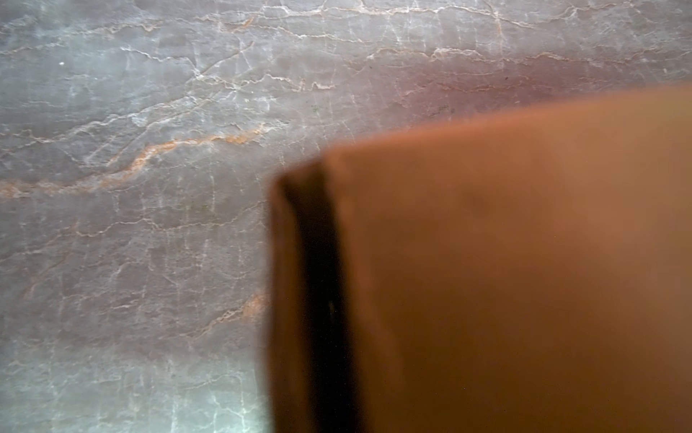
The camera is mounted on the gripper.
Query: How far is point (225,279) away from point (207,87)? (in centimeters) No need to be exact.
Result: 12 centimeters
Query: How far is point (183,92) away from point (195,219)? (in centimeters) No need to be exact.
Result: 9 centimeters
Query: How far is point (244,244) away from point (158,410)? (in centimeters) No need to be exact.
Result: 9 centimeters
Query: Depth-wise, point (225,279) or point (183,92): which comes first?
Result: point (225,279)
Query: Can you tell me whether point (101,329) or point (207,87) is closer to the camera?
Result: point (101,329)
